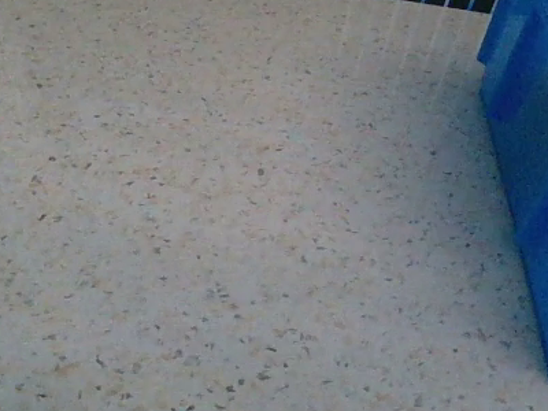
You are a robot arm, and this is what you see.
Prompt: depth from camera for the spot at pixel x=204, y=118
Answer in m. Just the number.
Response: 0.286

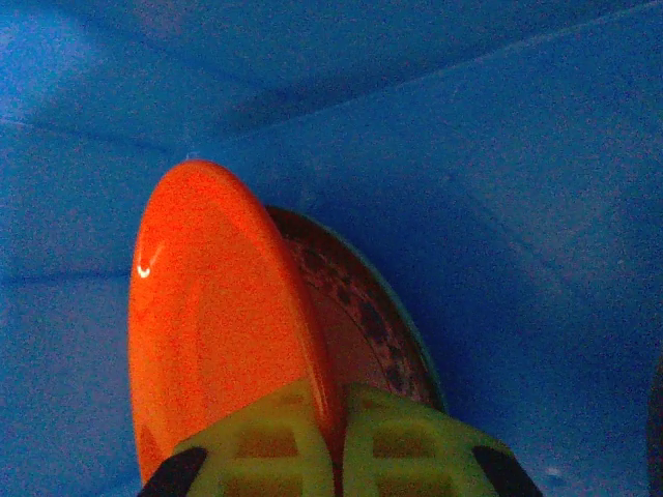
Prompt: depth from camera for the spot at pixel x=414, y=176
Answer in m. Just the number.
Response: 0.118

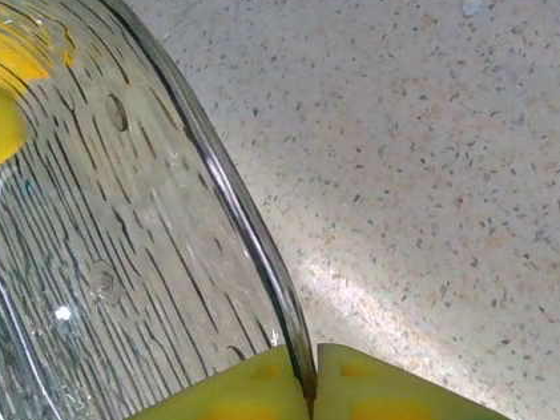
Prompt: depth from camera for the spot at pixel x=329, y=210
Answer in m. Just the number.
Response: 0.247

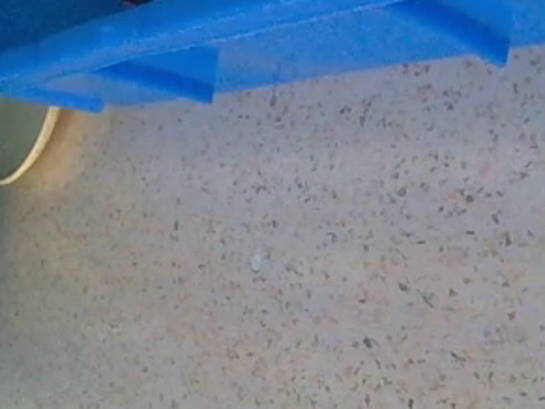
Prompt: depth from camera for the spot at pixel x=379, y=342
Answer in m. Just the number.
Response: 0.271

